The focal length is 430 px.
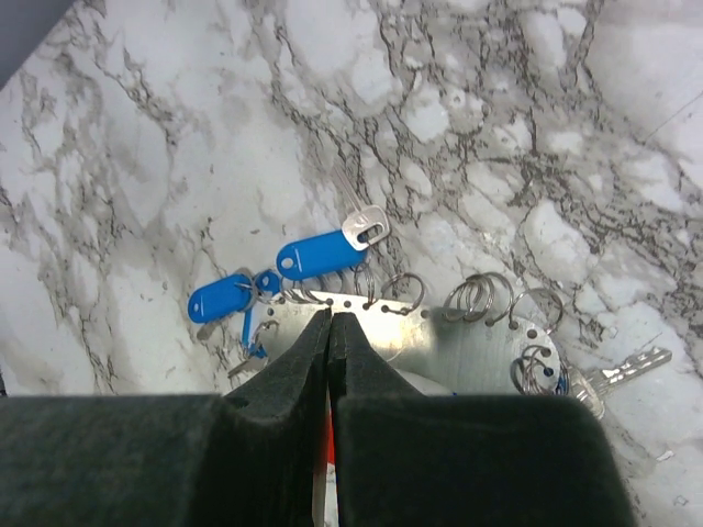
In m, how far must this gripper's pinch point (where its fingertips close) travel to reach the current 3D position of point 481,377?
0.093

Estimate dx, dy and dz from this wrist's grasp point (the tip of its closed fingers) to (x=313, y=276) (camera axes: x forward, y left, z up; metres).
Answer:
(0.080, 0.014, 0.013)

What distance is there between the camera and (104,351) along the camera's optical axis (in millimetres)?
292

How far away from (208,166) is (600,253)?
0.752 ft

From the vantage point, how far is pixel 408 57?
0.776ft

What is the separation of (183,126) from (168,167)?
2.9 centimetres

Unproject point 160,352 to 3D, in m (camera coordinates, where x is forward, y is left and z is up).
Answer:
(0.274, 0.123, -0.056)

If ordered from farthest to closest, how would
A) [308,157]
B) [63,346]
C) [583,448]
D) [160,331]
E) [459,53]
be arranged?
1. [63,346]
2. [160,331]
3. [308,157]
4. [459,53]
5. [583,448]

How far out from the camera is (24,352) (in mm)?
322

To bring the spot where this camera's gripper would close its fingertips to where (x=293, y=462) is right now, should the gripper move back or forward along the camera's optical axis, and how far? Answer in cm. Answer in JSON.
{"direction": "back", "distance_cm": 9.5}

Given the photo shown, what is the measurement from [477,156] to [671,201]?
86mm

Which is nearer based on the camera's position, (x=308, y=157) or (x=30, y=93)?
(x=308, y=157)

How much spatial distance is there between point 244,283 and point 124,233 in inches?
4.41

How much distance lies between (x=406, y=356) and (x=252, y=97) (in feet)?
0.608

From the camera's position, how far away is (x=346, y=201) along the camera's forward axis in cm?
23.9

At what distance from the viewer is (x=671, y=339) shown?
0.178 metres

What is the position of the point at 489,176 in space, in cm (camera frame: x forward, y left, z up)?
(21.3, -6.7, 4.4)

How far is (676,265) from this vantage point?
18.0 cm

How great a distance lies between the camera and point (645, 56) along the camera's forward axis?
7.64 inches

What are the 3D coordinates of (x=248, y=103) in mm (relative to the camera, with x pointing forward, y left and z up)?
(273, 66, 102)

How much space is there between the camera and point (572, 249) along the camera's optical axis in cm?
19.5

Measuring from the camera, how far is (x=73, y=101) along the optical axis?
1.104 ft

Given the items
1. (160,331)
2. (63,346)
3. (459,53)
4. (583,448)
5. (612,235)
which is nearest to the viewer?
(583,448)

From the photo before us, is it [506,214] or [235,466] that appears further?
[506,214]

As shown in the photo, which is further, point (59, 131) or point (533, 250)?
point (59, 131)

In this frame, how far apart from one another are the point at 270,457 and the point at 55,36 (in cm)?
44.2

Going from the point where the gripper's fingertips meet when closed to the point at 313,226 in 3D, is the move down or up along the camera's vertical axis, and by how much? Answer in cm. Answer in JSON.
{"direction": "up", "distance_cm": 4.0}
